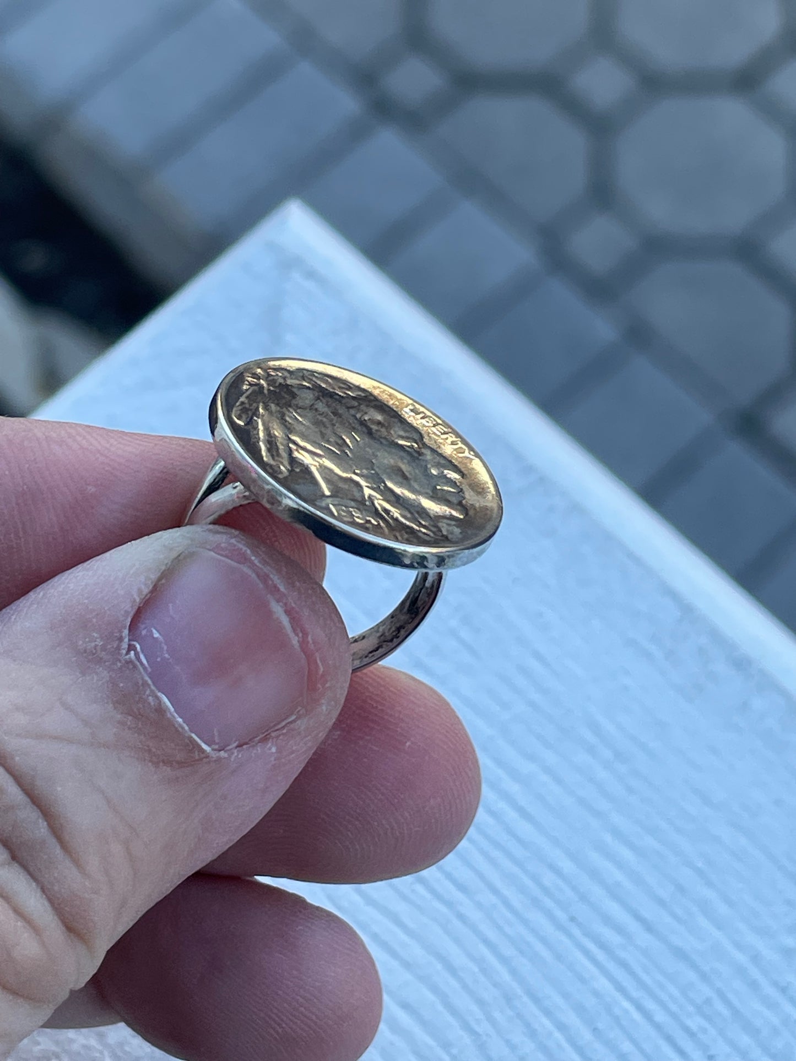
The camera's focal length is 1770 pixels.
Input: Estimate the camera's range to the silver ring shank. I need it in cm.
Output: roughly 13.3 cm
